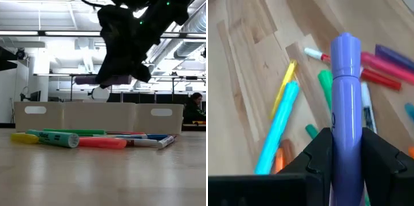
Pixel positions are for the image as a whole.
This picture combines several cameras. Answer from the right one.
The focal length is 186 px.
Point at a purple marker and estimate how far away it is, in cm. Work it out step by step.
Location: (345, 102)
Opposite edges: (332, 119), (361, 119)
Apparent size = 361 - 332 = 29 px
True size ≈ 1.5 cm
Distance = focal length * true size / apparent size = 186 * 1.5 / 29 = 9.6 cm
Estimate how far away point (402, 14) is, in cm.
23.7
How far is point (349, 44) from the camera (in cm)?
10.2
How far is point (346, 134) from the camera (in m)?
0.092
